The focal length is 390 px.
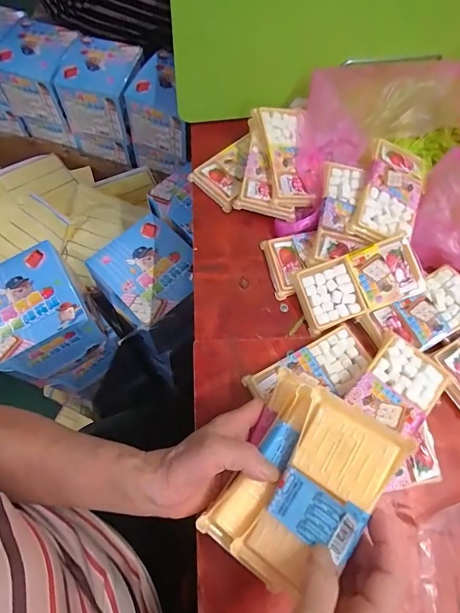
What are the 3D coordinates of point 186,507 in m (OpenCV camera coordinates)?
(-0.035, 0.162, 0.314)

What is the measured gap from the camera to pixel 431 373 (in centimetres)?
39.7

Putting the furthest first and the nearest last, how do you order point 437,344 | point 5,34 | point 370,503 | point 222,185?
1. point 5,34
2. point 222,185
3. point 437,344
4. point 370,503

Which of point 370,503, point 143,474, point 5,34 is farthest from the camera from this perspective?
point 5,34

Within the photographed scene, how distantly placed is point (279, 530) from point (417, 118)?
49.4cm

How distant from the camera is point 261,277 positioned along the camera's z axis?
47.2cm

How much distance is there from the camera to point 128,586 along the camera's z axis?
14.34 inches

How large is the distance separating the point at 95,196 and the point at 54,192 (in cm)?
12.6

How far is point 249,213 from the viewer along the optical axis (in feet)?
1.680

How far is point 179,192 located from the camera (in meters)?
0.697

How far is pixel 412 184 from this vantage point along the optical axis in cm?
47.2

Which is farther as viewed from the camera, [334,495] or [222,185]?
[222,185]

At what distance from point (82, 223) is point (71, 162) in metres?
0.247

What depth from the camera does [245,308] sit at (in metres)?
0.458

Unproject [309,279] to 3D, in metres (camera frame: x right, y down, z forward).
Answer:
(0.090, -0.031, 0.442)

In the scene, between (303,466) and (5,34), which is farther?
(5,34)

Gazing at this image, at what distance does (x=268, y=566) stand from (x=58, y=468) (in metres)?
0.179

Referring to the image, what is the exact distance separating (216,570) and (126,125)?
90.0 centimetres

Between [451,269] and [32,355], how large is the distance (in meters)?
0.578

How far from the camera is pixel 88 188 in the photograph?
40.67 inches

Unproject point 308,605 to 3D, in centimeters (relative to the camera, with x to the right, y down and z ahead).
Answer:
(4.7, 17.8, 23.2)

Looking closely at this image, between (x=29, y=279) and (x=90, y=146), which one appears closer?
(x=29, y=279)

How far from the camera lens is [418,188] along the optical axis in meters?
0.472
